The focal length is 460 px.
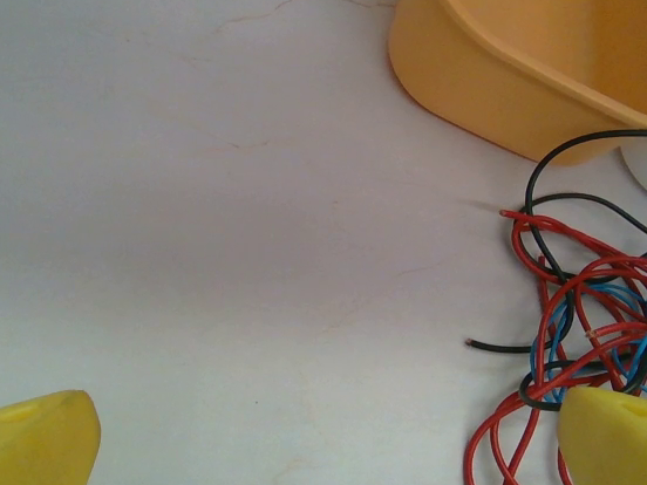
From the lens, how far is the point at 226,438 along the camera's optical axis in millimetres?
166

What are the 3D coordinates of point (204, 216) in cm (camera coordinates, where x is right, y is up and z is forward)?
(-5.0, 1.1, 19.2)

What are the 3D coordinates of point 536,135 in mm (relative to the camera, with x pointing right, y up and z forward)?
(110, 55, 237)

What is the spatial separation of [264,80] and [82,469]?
18.5 cm

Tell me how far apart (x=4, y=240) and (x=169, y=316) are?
0.065 meters

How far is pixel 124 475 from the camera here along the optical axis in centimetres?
15.2

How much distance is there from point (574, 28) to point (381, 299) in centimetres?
26.1

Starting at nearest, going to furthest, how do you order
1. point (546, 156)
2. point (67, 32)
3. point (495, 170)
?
point (67, 32)
point (546, 156)
point (495, 170)

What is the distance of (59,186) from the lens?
177mm

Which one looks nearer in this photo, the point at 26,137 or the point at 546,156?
the point at 26,137

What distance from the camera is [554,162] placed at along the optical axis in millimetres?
260

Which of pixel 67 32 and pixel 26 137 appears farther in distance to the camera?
pixel 67 32

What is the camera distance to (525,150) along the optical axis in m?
0.254

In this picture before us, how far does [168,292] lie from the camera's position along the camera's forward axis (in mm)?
177

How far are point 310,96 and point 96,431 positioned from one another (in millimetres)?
181

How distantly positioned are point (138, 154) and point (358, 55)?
0.130 meters

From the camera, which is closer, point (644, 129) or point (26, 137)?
point (26, 137)

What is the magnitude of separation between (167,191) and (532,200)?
0.629 feet

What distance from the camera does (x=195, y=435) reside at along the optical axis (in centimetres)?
16.3

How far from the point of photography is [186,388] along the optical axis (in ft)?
0.550

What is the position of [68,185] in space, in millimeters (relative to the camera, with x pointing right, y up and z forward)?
(-100, 22, 178)

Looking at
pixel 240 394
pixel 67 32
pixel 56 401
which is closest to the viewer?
pixel 56 401

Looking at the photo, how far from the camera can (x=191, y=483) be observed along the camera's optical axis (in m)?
0.158
